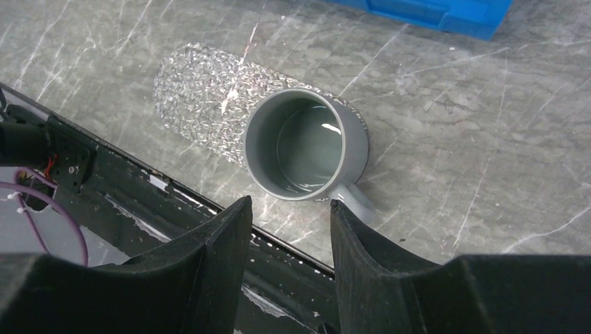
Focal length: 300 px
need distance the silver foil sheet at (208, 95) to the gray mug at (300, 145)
13.9cm
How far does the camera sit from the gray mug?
32.5cm
